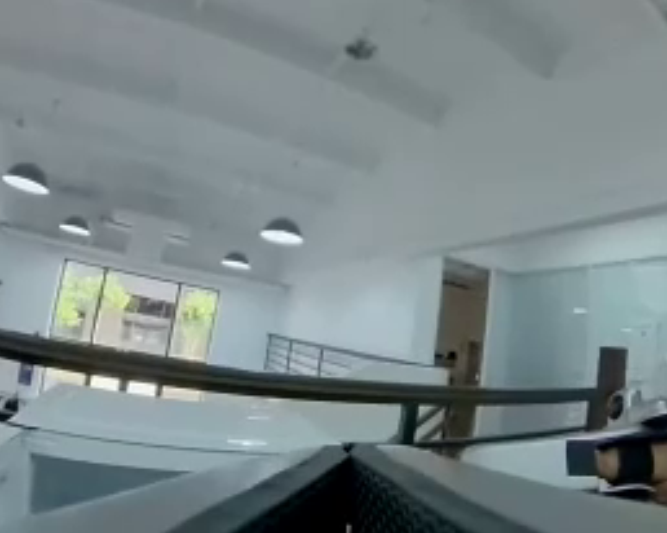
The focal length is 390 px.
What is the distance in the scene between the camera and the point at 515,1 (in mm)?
2407

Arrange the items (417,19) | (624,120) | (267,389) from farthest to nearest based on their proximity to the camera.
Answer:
(417,19) > (624,120) > (267,389)

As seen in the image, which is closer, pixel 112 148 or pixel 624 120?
pixel 624 120

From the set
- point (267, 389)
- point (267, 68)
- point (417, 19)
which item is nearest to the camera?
point (267, 389)

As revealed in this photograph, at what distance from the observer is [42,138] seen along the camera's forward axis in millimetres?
4937

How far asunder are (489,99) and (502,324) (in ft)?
9.898

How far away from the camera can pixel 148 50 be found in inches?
144.85

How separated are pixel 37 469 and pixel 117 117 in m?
5.495

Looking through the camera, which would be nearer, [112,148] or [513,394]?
[513,394]

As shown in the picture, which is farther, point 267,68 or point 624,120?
point 267,68

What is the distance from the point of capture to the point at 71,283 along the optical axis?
5.797m

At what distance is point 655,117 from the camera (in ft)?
6.927

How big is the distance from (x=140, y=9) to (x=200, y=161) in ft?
9.378

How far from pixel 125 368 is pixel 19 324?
6191 millimetres

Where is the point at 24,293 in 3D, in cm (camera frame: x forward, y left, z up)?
(548.6, 502.0, -47.9)

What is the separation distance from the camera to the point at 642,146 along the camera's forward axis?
7.191 feet

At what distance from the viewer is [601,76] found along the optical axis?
2.495 metres

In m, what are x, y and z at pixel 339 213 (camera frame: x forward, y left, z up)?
(5.816, -0.094, 0.796)

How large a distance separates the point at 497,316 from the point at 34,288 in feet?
23.395

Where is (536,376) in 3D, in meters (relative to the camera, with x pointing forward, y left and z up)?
(4.566, -2.578, -1.429)

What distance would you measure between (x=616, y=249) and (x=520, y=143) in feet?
6.257

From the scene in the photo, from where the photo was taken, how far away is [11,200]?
216.47 inches

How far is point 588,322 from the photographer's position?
4.100m
